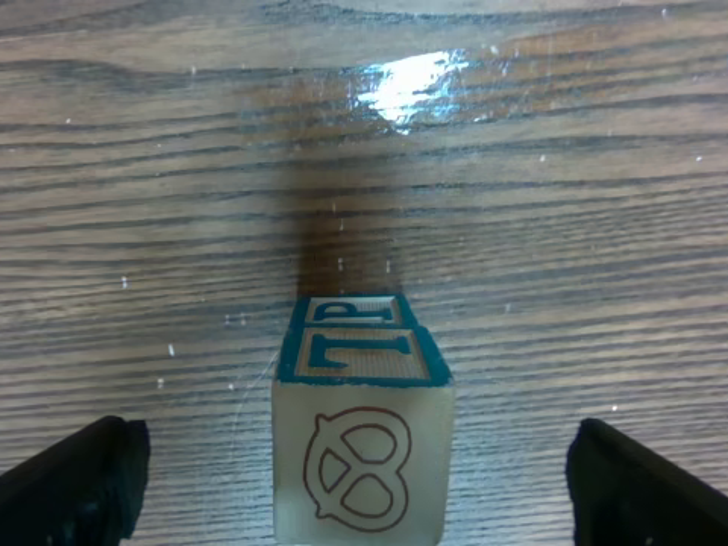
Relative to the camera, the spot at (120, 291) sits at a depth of 5in.
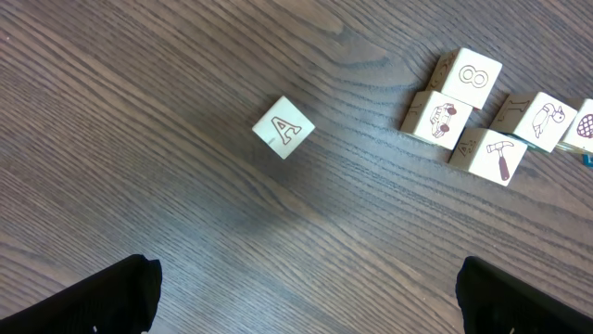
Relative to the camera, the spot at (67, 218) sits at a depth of 9in.
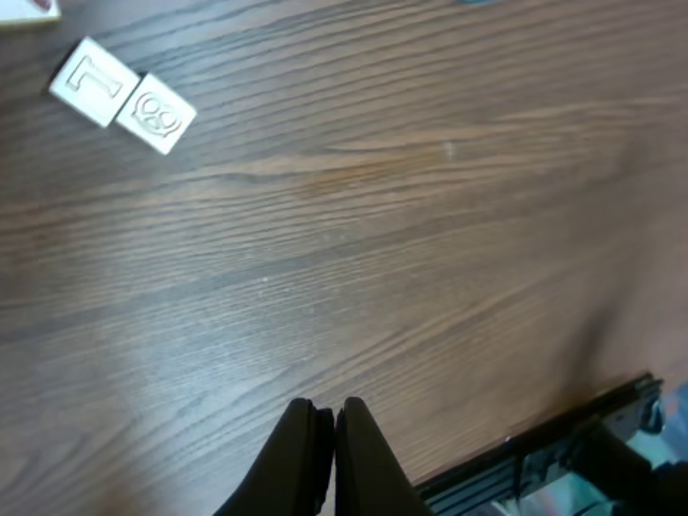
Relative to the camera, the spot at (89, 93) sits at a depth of 8in.
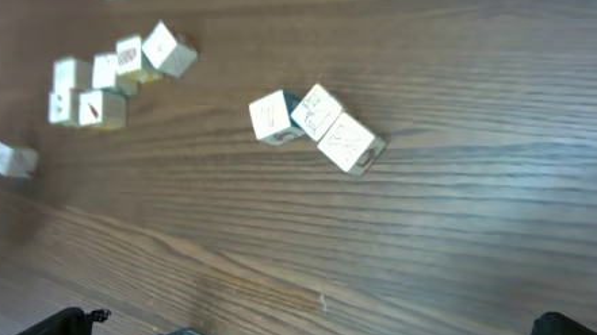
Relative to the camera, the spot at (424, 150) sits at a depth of 12in.
